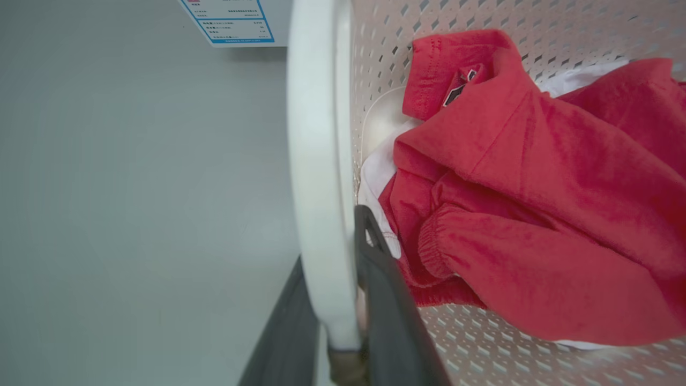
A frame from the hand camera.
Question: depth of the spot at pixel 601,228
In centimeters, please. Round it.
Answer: 12 cm.

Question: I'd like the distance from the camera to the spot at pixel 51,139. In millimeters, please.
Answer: The depth is 221 mm.

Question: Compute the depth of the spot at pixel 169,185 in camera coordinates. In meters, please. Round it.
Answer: About 0.22 m.

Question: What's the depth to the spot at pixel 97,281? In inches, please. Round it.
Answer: 8 in from the camera.

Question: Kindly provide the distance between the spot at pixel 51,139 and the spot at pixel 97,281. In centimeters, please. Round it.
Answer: It comes to 14 cm.

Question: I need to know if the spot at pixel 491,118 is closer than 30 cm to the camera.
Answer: yes

